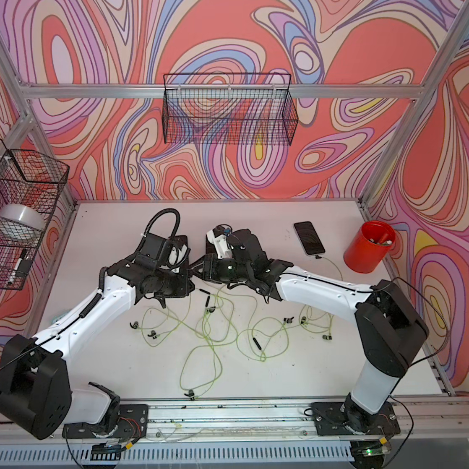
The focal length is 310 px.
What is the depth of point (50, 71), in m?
0.88
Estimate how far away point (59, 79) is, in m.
0.90
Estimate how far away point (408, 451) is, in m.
0.69
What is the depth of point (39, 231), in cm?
72.4
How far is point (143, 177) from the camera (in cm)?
118.6
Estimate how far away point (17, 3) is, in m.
0.76
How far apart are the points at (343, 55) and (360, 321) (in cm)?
74.6
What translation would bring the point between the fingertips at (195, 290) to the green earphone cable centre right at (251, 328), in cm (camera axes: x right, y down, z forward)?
16.2, 12.7, 7.3
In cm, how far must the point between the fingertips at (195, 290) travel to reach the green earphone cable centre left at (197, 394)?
26.6
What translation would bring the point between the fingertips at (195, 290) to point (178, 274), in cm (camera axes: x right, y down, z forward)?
-4.1, -5.4, -7.7
